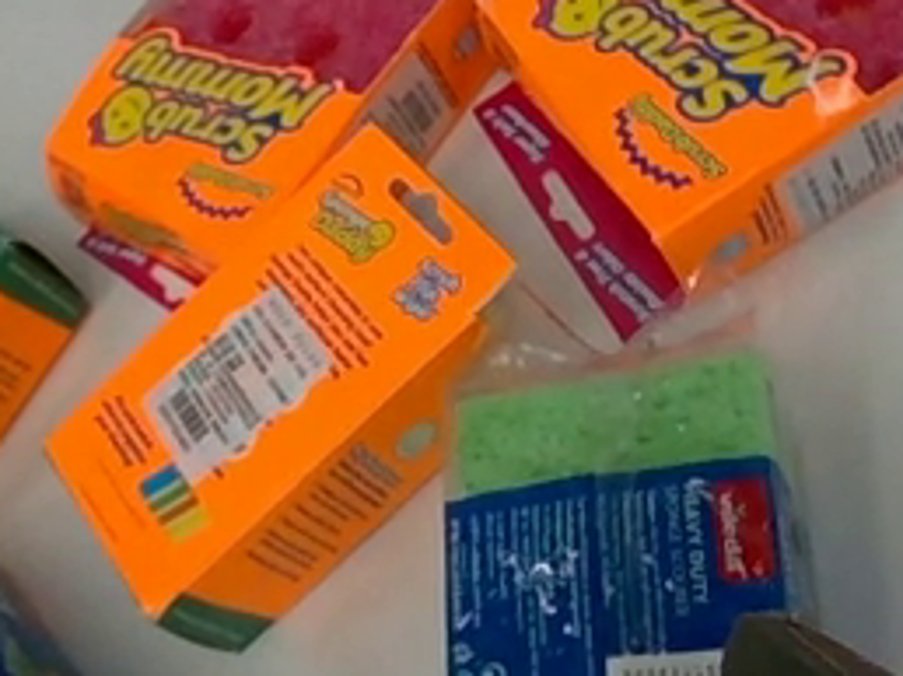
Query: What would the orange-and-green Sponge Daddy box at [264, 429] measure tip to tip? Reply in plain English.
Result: Based on the photo, the length of the orange-and-green Sponge Daddy box at [264, 429] is estimated at 0.130 metres.
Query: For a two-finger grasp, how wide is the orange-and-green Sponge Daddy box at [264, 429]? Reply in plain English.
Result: To grasp the orange-and-green Sponge Daddy box at [264, 429], the gripper must open about 0.081 metres.
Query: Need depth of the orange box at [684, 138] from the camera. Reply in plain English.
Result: The camera sees the orange box at [684, 138] at a depth of 0.344 metres.
